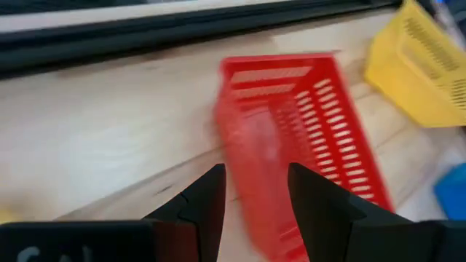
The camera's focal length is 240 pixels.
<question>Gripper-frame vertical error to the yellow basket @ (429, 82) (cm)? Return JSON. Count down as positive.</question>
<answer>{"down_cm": -1.9}</answer>
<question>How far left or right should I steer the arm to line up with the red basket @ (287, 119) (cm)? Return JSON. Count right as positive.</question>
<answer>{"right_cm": 4.2}</answer>
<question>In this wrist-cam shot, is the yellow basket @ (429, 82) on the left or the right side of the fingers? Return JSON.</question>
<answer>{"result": "right"}</answer>
